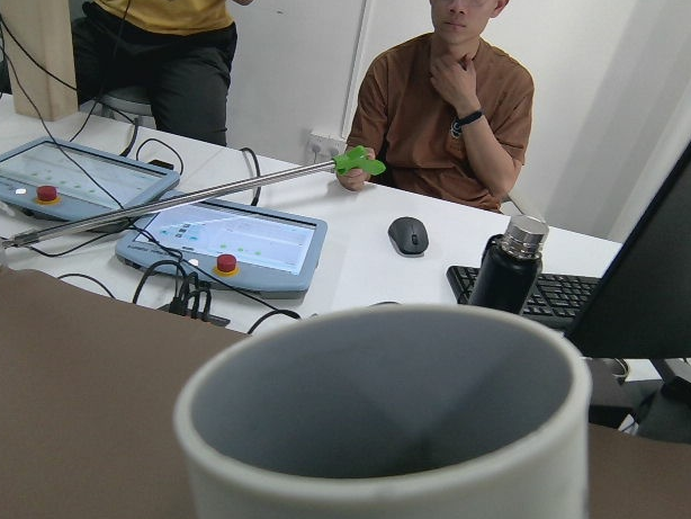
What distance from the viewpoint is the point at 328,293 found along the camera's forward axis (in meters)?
0.824

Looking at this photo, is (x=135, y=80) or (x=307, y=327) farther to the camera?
(x=135, y=80)

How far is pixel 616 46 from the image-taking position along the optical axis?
6.701 feet

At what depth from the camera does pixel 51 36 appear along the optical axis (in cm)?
110.7

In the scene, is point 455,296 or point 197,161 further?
point 197,161

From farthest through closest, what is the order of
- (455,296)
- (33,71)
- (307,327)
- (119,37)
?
(119,37)
(33,71)
(455,296)
(307,327)

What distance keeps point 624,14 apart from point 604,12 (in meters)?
0.071

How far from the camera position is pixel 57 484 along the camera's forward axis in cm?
39.7

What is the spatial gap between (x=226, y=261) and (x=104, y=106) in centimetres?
93.4

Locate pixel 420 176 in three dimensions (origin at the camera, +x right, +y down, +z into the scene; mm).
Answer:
(207, -230, 1435)

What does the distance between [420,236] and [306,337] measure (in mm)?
835

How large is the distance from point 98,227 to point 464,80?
3.019 ft

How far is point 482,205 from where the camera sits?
1452 mm

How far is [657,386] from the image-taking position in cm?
73.4

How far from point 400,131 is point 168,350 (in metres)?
1.041

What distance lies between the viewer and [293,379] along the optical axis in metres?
0.149

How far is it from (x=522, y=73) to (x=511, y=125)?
0.134 m

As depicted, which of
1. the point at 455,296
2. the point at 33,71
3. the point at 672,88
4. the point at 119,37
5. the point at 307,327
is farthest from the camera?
the point at 672,88

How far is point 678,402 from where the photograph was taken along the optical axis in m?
0.679

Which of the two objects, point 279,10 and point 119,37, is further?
point 279,10

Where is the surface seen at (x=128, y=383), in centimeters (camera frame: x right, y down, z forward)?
(-20.1, 11.5, 48.7)

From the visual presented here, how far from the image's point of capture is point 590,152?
2266 millimetres

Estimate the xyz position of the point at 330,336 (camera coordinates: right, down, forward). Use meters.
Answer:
(-0.004, 0.022, 0.150)
